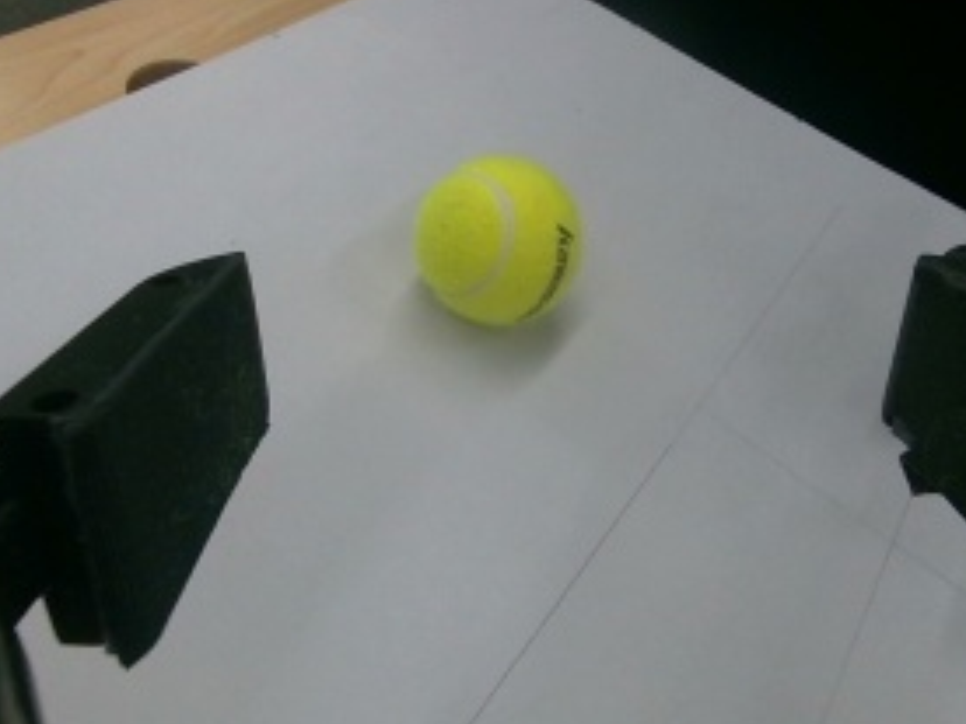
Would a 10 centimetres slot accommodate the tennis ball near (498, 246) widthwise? Yep.
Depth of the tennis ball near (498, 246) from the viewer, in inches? Roughly 10.8 inches.
